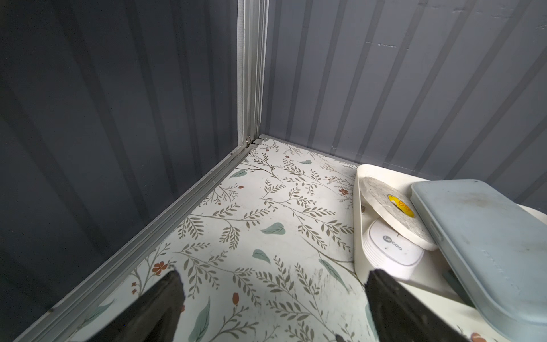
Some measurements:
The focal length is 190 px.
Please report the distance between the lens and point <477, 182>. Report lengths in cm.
25.9 centimeters.

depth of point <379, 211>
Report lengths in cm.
22.6 centimeters.

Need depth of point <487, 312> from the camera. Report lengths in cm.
14.4 centimeters.

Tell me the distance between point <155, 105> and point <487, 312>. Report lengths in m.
0.370 meters.

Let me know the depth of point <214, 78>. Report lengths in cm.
32.8 centimeters.

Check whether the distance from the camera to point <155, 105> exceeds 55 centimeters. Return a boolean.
False

